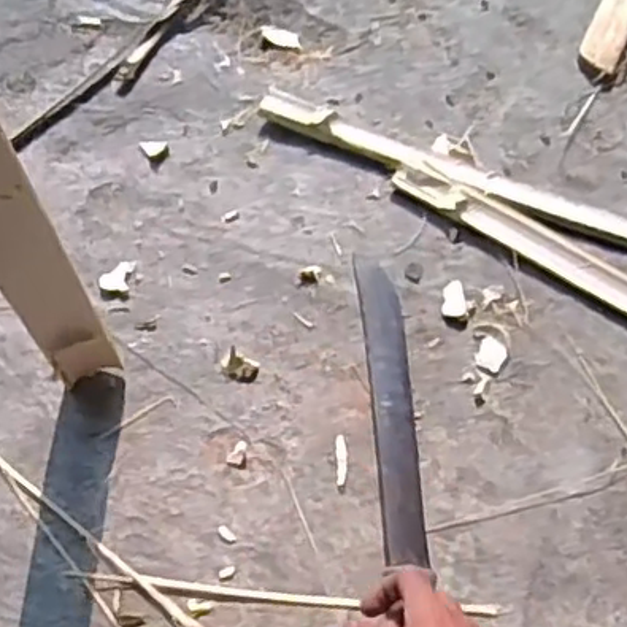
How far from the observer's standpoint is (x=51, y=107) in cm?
89.5

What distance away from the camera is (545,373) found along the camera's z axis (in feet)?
2.566

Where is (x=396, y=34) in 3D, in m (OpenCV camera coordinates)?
(0.087, -0.301, 1.010)

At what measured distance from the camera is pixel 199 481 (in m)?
0.694

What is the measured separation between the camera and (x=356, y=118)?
3.043ft

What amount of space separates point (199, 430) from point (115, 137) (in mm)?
328

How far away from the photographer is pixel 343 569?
664mm

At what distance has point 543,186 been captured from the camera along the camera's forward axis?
90.8 centimetres

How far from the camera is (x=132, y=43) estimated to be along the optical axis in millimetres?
956

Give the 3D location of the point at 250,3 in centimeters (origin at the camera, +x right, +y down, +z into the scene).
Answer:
(-7.2, -33.8, 101.6)

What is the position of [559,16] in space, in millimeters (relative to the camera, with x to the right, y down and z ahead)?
(271, -328, 1049)

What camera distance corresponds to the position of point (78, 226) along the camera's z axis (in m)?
0.813

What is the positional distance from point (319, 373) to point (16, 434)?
0.250 metres

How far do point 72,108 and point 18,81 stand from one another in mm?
71

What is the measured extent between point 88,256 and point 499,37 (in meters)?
0.525

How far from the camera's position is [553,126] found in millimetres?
954

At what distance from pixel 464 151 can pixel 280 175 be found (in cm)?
18.6
